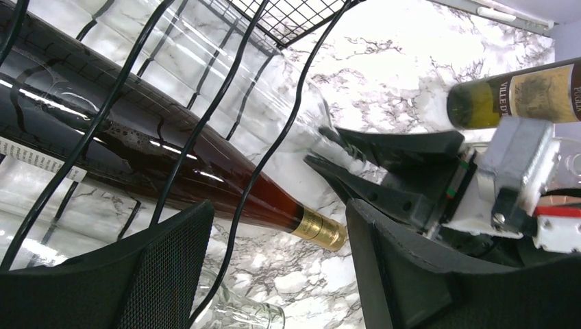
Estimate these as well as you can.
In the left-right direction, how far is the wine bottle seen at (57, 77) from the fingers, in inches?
left 4.3in
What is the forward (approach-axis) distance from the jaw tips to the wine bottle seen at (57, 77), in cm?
roughly 4.6cm
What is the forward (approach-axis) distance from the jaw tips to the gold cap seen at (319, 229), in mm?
roughly 49mm
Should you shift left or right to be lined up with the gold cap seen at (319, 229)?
right
